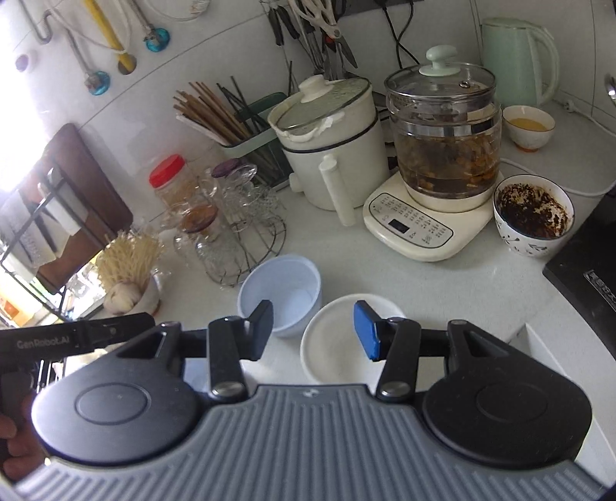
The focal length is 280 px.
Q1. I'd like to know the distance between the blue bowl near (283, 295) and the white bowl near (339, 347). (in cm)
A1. 12.8 centimeters

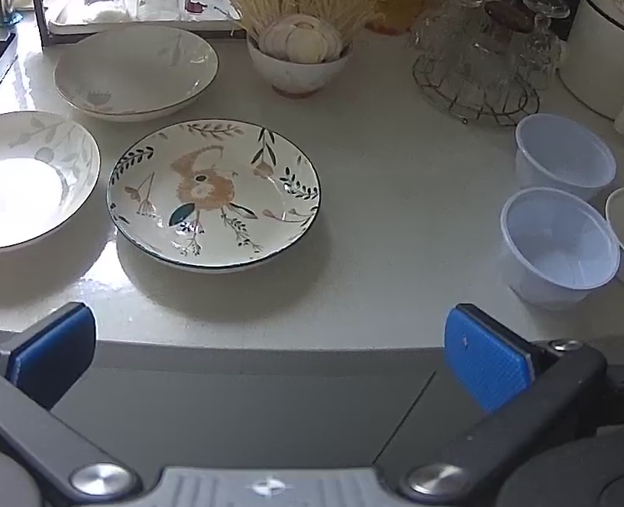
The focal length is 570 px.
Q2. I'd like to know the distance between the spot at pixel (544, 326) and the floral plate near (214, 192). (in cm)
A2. 31.5 centimeters

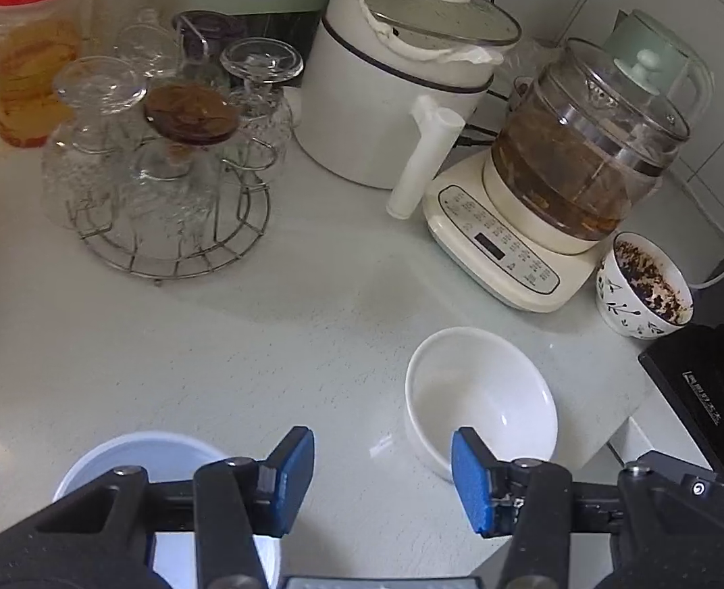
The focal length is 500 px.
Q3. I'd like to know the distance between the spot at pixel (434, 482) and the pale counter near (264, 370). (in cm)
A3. 14.1 centimeters

